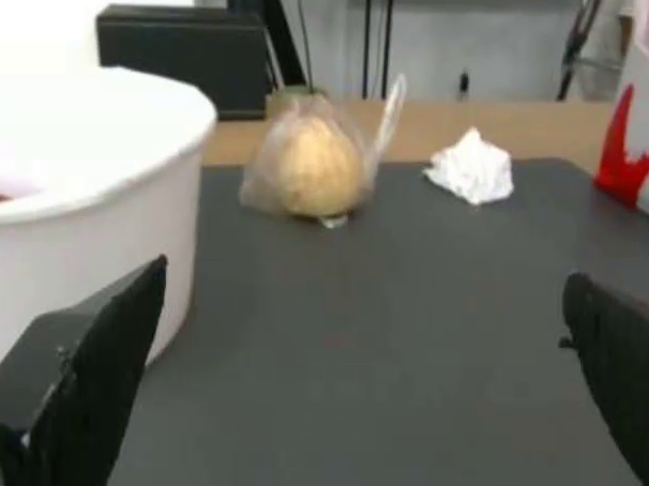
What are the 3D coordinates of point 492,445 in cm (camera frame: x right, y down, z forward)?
(8.1, 7.3, 24.7)

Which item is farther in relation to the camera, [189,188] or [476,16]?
[476,16]

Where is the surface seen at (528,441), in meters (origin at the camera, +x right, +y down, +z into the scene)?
(0.100, 0.073, 0.251)

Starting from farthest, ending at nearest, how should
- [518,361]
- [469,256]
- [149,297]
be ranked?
[469,256] → [518,361] → [149,297]

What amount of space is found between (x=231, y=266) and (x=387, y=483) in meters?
0.188

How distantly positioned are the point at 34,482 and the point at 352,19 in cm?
339.0

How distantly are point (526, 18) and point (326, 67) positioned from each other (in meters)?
1.381

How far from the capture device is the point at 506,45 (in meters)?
3.587

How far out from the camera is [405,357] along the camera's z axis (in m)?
0.299

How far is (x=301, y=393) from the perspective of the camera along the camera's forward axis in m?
0.270

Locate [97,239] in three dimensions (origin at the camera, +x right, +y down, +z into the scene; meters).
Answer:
(-0.095, -0.001, 0.218)

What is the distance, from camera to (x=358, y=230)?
1.410 ft

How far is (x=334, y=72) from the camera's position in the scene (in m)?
3.365

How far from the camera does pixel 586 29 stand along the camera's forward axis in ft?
7.953

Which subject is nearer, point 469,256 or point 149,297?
point 149,297

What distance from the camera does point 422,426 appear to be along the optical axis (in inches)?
10.06

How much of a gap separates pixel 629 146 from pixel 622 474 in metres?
0.321

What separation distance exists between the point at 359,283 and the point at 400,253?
53mm

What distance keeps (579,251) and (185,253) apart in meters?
0.311

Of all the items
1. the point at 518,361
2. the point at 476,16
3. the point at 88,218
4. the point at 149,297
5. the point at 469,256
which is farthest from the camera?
the point at 476,16

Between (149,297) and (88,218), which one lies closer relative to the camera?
(149,297)

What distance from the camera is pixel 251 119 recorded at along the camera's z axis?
0.694m

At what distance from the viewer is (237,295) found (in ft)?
1.126
